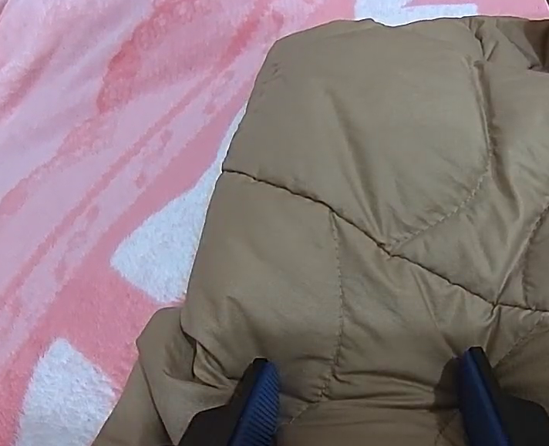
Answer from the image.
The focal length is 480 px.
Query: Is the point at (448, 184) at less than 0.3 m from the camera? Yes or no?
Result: Yes
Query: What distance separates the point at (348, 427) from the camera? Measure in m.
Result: About 0.114 m
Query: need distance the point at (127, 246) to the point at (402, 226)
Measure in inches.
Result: About 4.6 in
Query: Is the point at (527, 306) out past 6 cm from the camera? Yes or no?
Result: Yes
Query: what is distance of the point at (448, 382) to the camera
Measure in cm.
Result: About 11.0 cm
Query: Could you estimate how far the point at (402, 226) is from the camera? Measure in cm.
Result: About 12.4 cm
